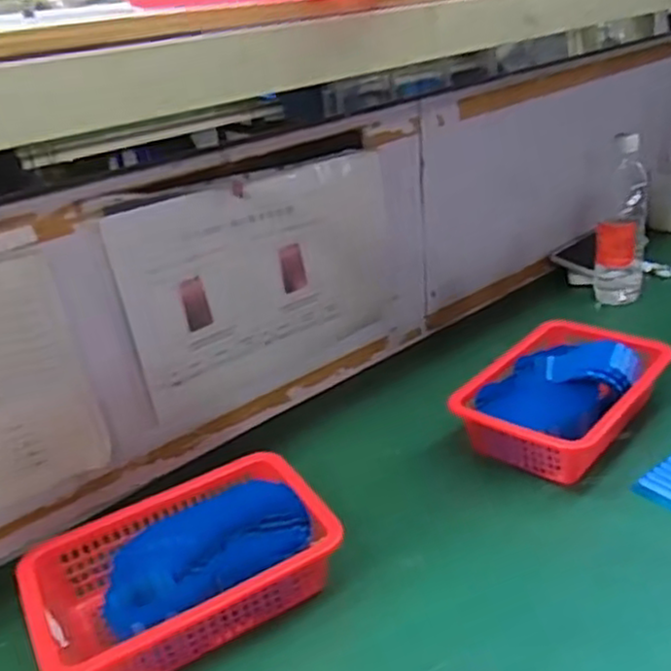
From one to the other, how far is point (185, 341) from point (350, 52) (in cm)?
31.8

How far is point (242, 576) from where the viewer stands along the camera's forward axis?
540mm

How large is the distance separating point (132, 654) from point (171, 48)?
0.405 m

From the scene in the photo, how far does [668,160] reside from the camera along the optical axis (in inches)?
47.13

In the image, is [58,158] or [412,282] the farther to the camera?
[412,282]

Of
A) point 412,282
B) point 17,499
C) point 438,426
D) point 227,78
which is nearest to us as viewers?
point 227,78

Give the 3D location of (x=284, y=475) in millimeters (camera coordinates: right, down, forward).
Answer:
(-44, 126, 630)

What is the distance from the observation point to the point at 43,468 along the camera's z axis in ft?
2.192

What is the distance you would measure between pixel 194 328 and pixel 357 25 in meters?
0.322

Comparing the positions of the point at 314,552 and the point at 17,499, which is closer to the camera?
the point at 314,552

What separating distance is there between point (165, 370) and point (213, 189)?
0.178 m

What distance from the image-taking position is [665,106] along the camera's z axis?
116.4 cm

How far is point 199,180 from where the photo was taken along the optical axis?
675 millimetres

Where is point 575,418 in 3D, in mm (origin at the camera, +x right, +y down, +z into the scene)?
(230, 79, 647)

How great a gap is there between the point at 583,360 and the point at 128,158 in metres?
0.472

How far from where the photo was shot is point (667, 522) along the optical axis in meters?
0.590

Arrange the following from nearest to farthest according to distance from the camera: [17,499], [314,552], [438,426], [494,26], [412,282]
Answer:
[314,552] → [494,26] → [17,499] → [438,426] → [412,282]

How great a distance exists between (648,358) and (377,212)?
1.124ft

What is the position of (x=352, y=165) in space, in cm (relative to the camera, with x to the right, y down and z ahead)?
(2.1, -17.7, 77.2)

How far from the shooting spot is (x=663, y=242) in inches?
47.52

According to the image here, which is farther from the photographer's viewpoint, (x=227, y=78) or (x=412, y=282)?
(x=412, y=282)

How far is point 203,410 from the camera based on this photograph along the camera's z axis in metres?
0.761

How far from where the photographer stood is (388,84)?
801 mm
